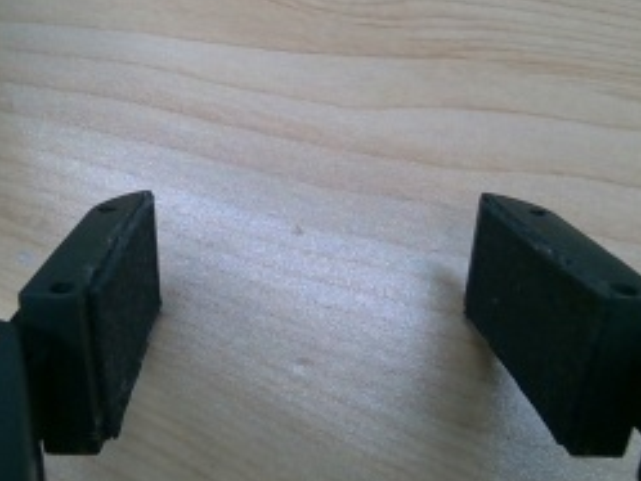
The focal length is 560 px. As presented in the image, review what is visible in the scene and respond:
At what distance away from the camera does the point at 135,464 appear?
0.300ft

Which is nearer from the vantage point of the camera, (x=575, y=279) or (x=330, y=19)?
(x=575, y=279)

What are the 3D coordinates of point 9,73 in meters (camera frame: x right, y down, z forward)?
(-0.075, -0.040, 0.125)

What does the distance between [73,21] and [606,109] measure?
0.435 feet

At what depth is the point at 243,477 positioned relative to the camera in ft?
0.304

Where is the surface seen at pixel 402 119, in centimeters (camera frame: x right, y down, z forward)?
(1.9, -2.8, 12.9)

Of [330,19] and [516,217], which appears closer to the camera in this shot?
[516,217]

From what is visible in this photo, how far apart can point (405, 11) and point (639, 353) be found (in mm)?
107

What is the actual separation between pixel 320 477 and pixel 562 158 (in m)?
0.086

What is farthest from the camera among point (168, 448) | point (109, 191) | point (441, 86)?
point (441, 86)

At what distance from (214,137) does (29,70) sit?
0.165 ft

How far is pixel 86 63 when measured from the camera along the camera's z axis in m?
0.129

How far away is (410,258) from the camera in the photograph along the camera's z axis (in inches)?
4.47

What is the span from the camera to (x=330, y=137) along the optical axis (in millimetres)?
125

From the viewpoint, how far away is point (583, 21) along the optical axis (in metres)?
0.149

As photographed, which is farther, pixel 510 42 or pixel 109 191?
pixel 510 42

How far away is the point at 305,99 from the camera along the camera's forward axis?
12.9 cm

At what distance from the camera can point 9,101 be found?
12.2 cm

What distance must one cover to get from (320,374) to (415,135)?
0.059 m

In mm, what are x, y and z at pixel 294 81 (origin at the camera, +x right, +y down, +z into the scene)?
(-6, -38, 132)

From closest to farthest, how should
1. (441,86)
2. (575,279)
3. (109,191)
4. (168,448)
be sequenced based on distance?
(575,279) → (168,448) → (109,191) → (441,86)

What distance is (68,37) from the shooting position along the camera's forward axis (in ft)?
0.432
